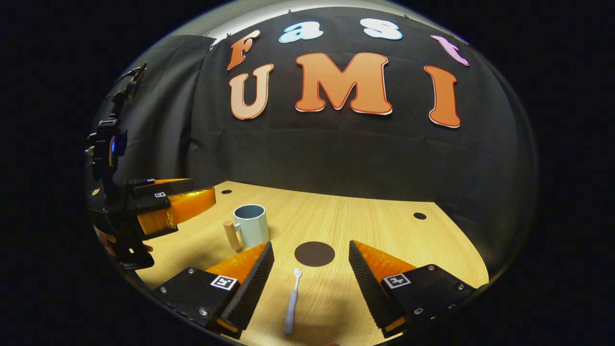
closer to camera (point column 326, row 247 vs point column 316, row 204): point column 326, row 247
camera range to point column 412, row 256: 23.5 cm
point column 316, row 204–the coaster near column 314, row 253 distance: 25.3 cm
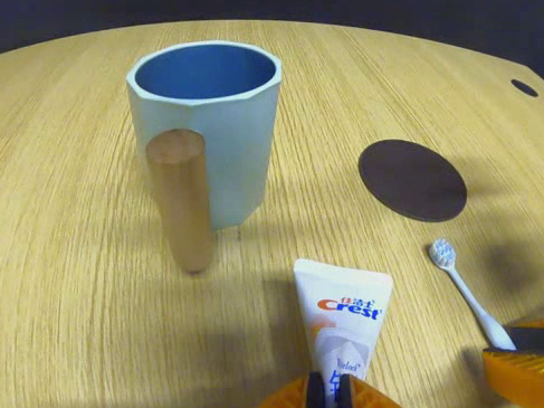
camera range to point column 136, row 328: 18.3 cm
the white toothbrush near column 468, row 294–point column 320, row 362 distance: 12.1 cm
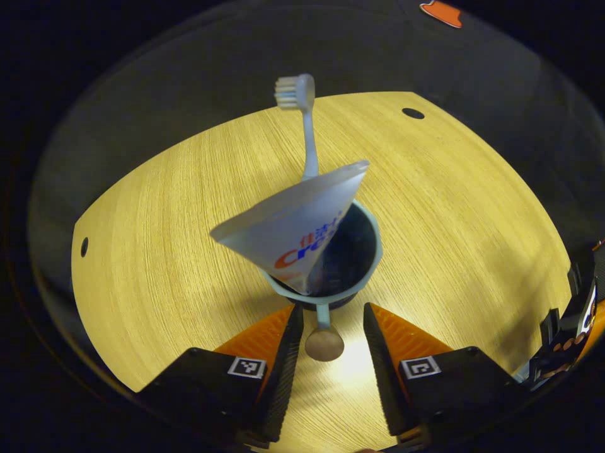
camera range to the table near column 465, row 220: 24.3 cm
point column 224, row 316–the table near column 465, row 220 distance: 39.0 cm
